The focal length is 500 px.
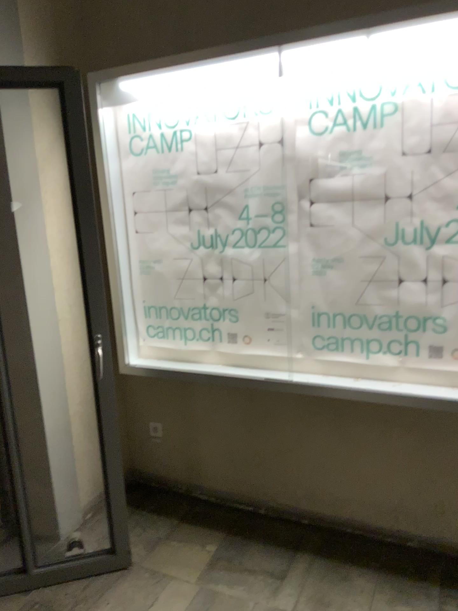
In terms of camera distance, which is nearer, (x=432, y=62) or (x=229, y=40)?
(x=432, y=62)

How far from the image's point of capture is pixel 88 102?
97.4 inches

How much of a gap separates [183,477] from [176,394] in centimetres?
49

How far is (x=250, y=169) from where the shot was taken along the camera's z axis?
2.26 m

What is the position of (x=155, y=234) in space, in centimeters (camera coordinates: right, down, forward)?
(-37, -33, 254)

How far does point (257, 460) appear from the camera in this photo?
2570 millimetres

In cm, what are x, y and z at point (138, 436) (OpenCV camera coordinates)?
(-52, 80, 289)

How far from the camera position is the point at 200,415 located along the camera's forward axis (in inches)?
105

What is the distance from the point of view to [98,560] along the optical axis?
2.20m

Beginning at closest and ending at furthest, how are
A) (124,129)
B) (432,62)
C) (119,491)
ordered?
1. (432,62)
2. (119,491)
3. (124,129)

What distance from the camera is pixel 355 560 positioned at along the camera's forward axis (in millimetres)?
2223

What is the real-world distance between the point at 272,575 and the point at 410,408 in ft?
3.08

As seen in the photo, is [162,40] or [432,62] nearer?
[432,62]

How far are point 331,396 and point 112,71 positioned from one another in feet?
6.00

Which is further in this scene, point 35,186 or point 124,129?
point 124,129

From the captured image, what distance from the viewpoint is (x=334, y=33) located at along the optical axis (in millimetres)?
1944

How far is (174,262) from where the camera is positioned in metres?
2.52

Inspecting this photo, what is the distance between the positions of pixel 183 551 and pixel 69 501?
2.10 feet

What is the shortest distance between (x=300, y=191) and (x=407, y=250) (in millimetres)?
520

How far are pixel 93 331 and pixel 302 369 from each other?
3.18 ft

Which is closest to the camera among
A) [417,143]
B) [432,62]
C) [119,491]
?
[432,62]

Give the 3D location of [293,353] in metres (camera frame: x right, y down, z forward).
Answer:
(0.31, 0.26, 2.35)

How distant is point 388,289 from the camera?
2.10 metres
